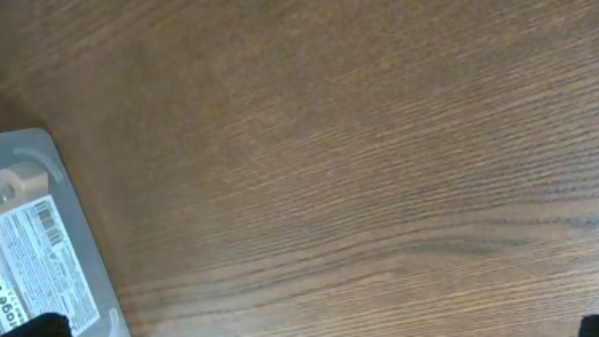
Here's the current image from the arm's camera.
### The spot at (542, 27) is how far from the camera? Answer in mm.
217

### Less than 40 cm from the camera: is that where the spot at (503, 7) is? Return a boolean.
True

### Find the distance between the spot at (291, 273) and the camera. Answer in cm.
29.5

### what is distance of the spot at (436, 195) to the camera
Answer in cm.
25.4

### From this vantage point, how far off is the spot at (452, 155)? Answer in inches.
9.7

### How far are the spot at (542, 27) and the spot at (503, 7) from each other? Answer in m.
0.019

